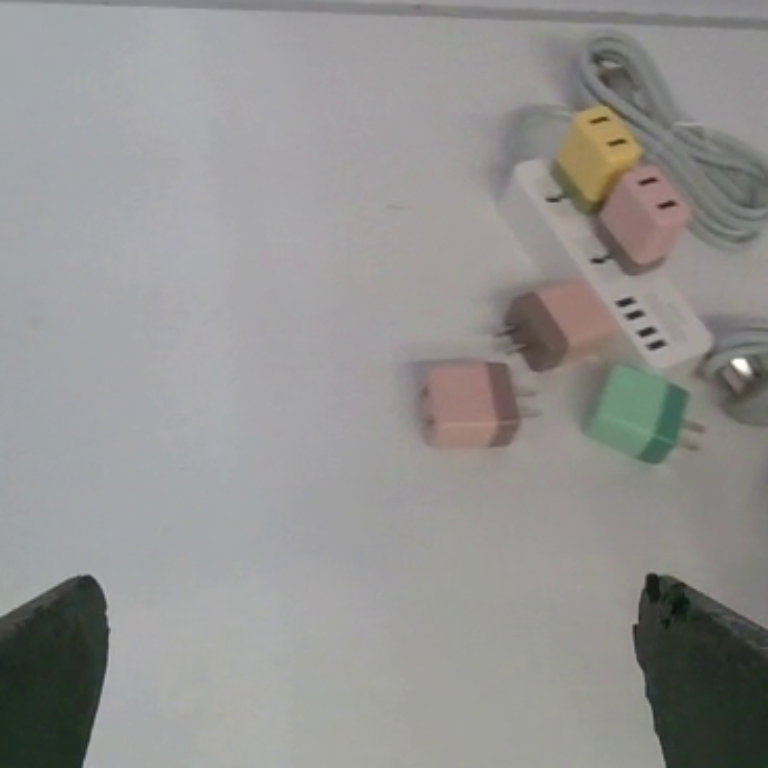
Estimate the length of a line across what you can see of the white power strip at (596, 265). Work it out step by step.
Physical span ≈ 15.3 cm
Edge pixels: (509, 184), (693, 357)
Span in the image = √((693 - 509)² + (357 - 184)²) = 253 px
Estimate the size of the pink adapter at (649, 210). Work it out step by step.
Physical span ≈ 4.5 cm
Edge pixels: (611, 249), (673, 187)
Span in the image = √((673 - 611)² + (249 - 187)²) = 88 px
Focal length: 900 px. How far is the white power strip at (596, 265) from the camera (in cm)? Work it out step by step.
Distance = focal length × physical span / span in the image = 900 × 15.3 / 253 = 54.4 cm
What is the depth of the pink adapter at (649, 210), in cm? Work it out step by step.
Distance = focal length × physical span / span in the image = 900 × 4.5 / 88 = 46.0 cm
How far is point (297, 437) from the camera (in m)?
0.467
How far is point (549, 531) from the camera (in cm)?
46.8
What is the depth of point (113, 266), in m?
0.494
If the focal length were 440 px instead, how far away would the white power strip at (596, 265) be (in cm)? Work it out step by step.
Distance = focal length × physical span / span in the image = 440 × 15.3 / 253 = 26.6 cm
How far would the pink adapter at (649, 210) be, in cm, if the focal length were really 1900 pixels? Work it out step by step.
Distance = focal length × physical span / span in the image = 1900 × 4.5 / 88 = 97.2 cm
